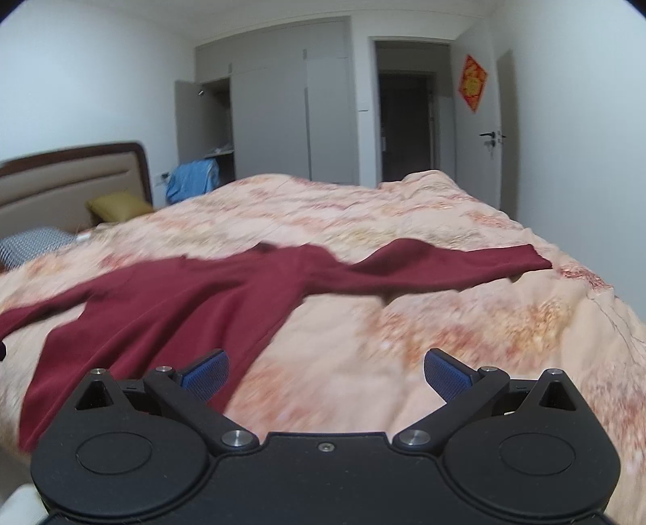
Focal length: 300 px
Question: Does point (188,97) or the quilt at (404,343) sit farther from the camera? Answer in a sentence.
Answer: Out of point (188,97) and the quilt at (404,343), the one further from the camera is point (188,97).

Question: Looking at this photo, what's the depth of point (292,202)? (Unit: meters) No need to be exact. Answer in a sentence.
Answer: In this image, the depth of point (292,202) is roughly 1.3 meters.

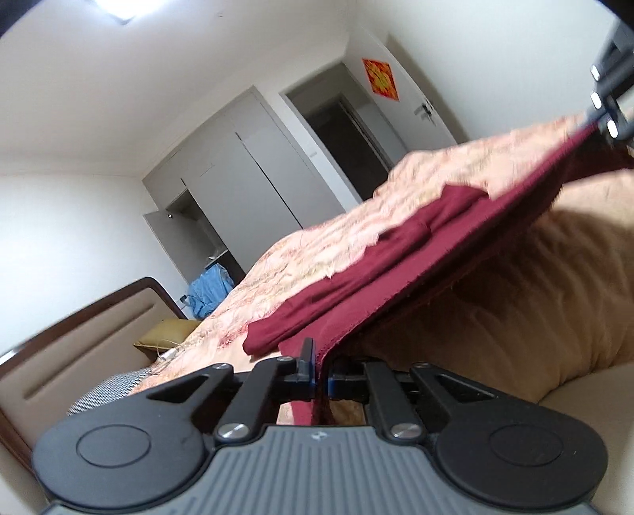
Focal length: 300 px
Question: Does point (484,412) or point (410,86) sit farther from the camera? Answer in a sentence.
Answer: Out of point (484,412) and point (410,86), the one further from the camera is point (410,86).

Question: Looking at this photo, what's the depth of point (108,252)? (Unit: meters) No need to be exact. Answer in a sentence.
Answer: In this image, the depth of point (108,252) is roughly 2.1 meters.

